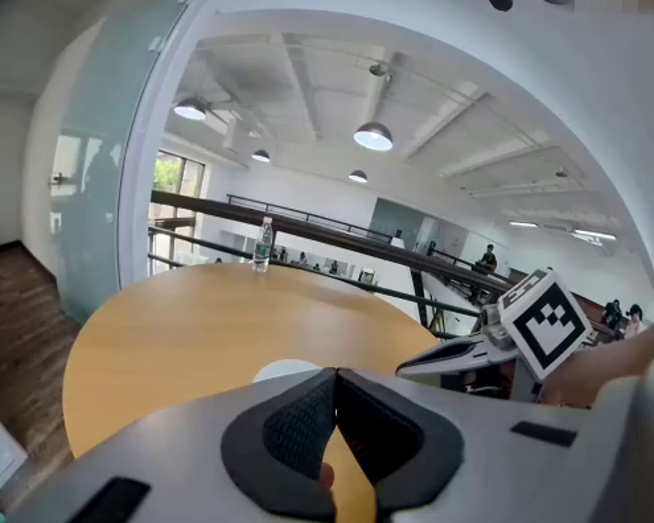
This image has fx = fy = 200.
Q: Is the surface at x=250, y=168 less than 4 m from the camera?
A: No
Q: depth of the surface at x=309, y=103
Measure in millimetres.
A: 3787 mm
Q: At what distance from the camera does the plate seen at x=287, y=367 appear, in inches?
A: 13.7 in
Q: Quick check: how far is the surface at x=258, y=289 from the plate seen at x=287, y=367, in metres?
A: 0.360 m
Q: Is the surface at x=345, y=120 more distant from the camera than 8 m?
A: No
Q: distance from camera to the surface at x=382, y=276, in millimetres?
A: 4975 mm
